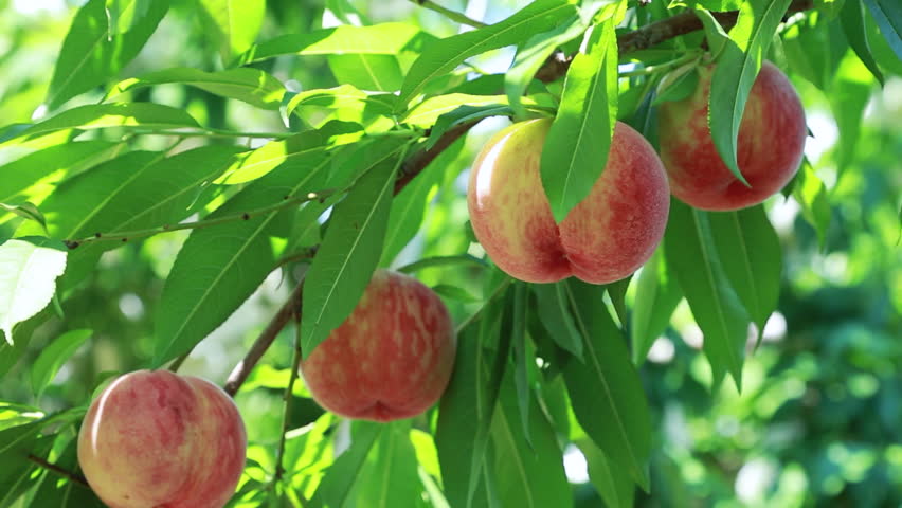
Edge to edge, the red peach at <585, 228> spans 7.6 cm.
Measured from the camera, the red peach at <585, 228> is 67.2 cm away.
